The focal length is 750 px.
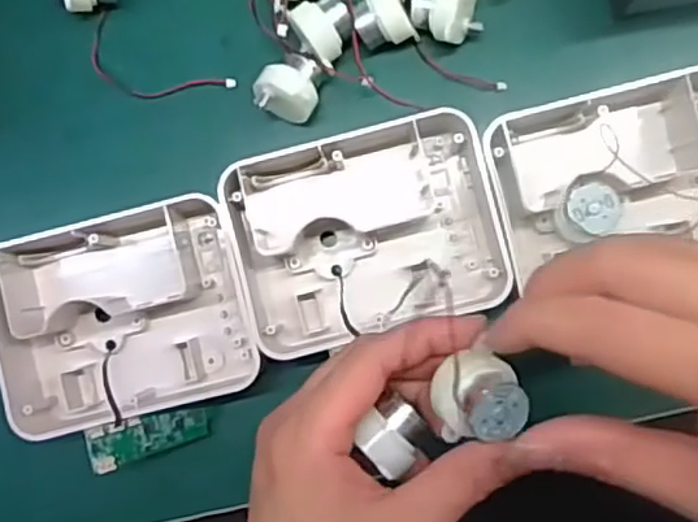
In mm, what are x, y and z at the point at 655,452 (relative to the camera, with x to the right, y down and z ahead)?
(94, 59, 229)

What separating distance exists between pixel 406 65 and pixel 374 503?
0.756 ft

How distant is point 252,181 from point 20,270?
0.129 metres

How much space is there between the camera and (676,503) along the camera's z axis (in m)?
0.228

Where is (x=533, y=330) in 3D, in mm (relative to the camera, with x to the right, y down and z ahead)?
(59, 22, 239)

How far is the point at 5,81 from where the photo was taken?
0.417 metres

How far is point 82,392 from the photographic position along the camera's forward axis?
40.0 cm

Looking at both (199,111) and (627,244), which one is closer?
(627,244)

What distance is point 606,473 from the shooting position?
0.236 meters

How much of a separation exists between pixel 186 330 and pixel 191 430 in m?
0.052

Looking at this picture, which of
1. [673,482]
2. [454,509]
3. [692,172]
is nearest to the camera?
[673,482]

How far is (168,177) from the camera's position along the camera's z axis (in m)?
0.419

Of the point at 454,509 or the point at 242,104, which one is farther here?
the point at 242,104

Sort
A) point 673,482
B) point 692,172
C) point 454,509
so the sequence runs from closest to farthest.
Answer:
point 673,482
point 454,509
point 692,172

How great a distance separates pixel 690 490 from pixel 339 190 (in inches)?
9.47

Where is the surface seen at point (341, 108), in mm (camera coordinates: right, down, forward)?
(-4, -82, 407)

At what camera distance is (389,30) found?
0.382 meters

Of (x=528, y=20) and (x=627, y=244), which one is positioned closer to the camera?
(x=627, y=244)

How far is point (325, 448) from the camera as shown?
0.272m

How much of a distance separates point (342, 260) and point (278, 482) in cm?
15.1

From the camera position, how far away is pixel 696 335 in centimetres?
20.8

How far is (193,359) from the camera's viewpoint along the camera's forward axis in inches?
15.45

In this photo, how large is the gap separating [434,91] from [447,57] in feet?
0.064
